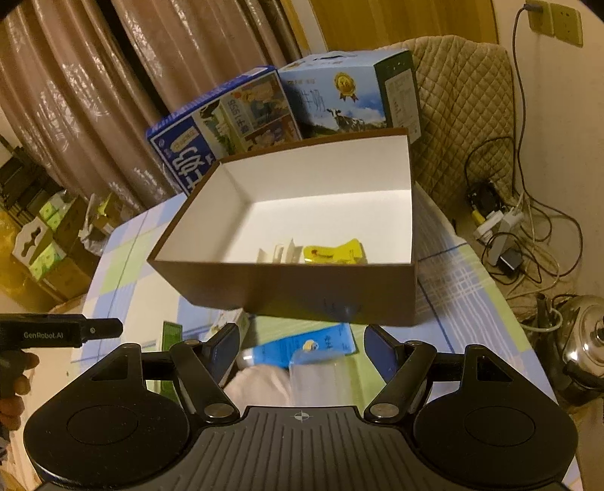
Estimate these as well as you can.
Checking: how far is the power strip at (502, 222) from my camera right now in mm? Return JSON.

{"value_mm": 537}

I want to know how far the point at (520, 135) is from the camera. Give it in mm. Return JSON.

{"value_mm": 587}

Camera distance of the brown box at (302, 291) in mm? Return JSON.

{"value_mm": 293}

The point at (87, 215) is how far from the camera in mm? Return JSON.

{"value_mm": 1057}

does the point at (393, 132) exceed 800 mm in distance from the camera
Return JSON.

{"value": false}

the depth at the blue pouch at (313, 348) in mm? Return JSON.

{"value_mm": 322}

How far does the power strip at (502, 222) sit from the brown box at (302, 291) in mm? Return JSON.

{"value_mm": 542}

